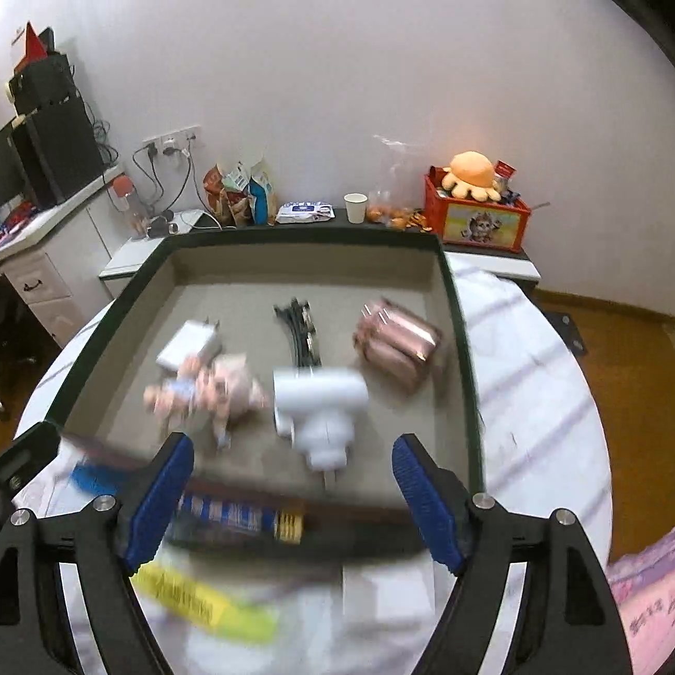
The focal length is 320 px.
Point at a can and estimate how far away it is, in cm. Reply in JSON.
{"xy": [399, 343], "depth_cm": 20.5}
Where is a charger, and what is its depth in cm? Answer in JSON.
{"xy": [188, 343], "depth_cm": 25.3}
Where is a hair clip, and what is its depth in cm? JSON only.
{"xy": [300, 327], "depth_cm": 26.0}
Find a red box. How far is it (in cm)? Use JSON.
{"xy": [479, 218], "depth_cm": 78.0}
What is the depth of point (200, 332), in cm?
25.9
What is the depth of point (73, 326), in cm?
99.2
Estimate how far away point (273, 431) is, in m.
0.22
